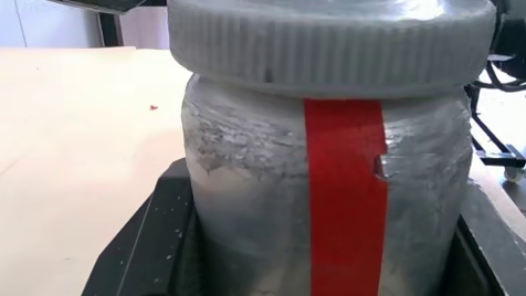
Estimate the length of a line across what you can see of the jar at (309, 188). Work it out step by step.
True size ≈ 4.1 cm
Endpoints: (192, 188), (464, 188)
Apparent size = 464 − 192 = 272 px
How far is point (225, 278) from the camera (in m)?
0.07
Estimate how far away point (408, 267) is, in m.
0.06
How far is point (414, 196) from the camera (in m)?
0.06
